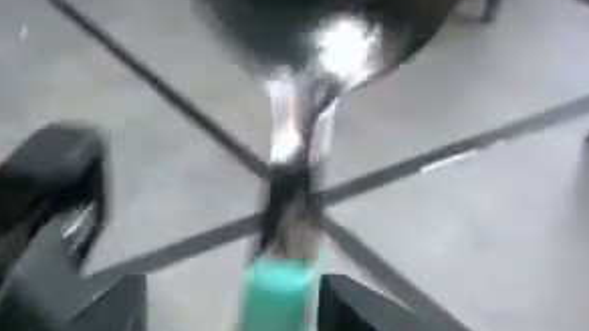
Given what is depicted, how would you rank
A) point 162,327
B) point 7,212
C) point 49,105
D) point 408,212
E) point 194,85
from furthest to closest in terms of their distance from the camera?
point 194,85 > point 49,105 > point 408,212 > point 162,327 > point 7,212

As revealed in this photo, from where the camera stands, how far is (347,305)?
0.315 ft

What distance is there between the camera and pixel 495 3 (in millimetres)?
3564

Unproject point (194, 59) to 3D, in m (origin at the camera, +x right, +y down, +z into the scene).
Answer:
(-0.433, -0.450, 2.791)

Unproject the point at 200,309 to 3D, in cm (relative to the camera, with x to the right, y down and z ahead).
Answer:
(-23.7, 36.0, 161.5)

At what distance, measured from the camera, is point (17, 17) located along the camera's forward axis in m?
2.923

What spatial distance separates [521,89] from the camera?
2.924 m

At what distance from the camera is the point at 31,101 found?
2.332 metres

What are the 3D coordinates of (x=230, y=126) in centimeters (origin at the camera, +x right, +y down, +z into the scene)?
(-23.7, -14.1, 237.3)

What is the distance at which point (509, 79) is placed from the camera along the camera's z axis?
298.6 centimetres

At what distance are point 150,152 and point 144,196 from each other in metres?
0.248

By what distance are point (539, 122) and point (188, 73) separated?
1.375m

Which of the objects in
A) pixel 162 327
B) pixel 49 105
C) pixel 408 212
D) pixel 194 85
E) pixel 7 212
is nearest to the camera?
pixel 7 212

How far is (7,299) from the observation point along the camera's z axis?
0.132m

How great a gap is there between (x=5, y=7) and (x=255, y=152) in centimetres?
161.4

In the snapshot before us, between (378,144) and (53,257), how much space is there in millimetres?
2300

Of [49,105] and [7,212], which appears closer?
[7,212]

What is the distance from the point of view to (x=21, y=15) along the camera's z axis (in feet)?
9.678

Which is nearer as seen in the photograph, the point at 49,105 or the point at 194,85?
the point at 49,105

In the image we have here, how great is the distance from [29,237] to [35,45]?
9.198 ft

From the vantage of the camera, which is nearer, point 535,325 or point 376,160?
point 535,325

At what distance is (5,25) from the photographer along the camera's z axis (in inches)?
112.07

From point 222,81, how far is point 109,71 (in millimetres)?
461
